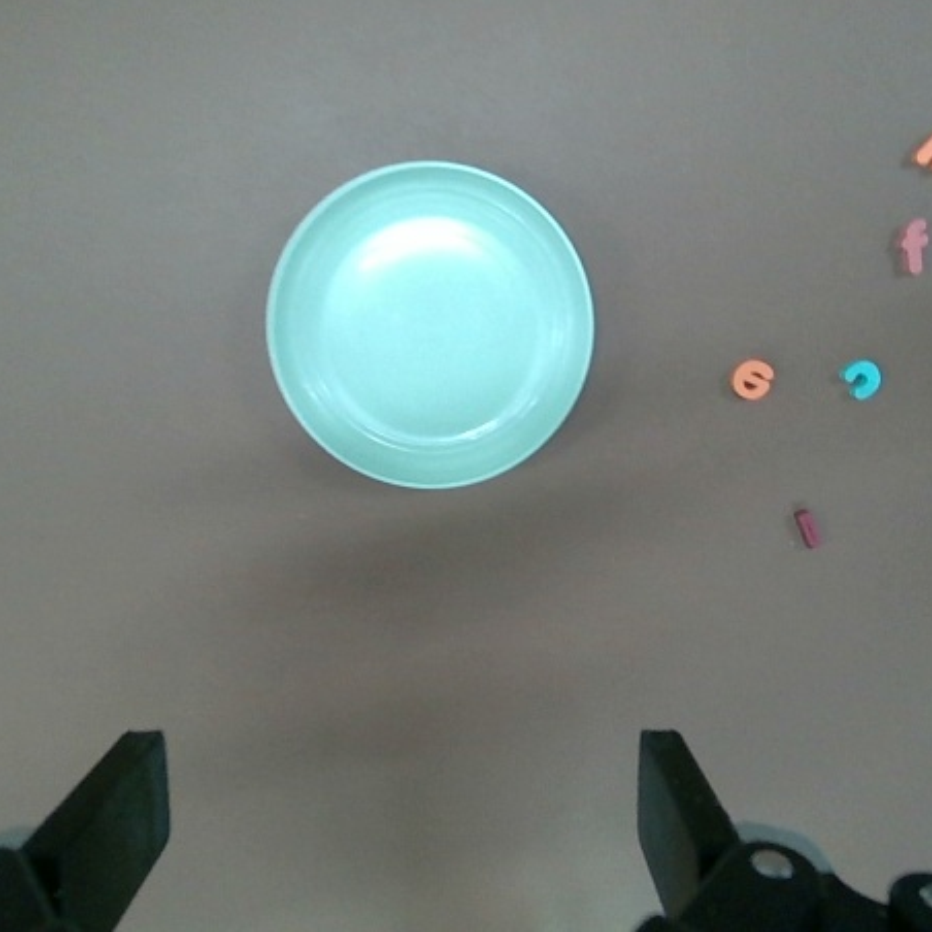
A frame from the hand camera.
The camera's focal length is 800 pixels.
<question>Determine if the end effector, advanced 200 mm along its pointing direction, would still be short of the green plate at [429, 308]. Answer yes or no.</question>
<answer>yes</answer>
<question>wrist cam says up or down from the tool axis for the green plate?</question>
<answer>up</answer>
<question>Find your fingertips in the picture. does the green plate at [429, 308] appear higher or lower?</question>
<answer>higher</answer>
